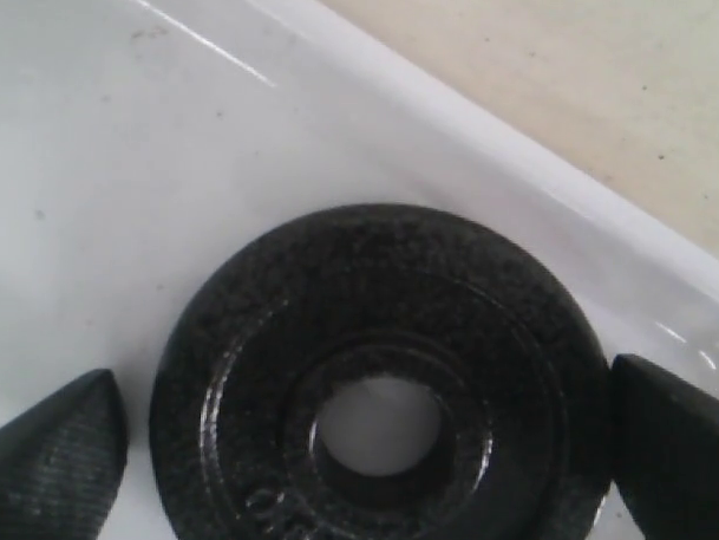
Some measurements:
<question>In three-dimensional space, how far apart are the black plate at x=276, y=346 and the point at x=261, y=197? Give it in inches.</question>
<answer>Approximately 1.1 inches.</answer>
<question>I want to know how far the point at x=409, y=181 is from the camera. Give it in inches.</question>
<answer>Approximately 4.4 inches.</answer>
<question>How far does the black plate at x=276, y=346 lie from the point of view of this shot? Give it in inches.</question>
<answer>Approximately 4.2 inches.</answer>
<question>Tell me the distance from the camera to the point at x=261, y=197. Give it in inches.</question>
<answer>Approximately 4.4 inches.</answer>
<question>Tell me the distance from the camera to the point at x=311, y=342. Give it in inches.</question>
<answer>Approximately 4.2 inches.</answer>
